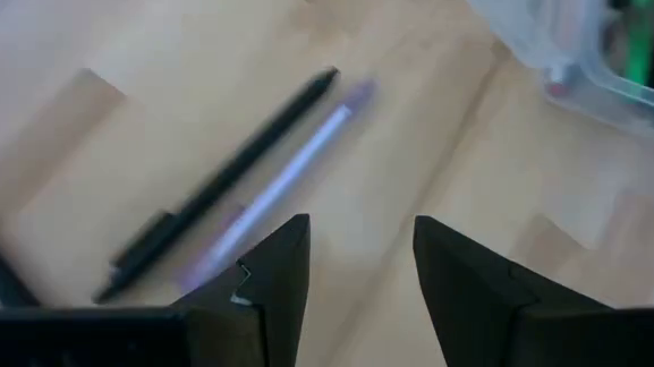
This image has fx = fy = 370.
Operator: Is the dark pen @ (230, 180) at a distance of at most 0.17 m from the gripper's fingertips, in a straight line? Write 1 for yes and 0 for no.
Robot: 1
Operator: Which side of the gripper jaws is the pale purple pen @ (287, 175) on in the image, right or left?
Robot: left
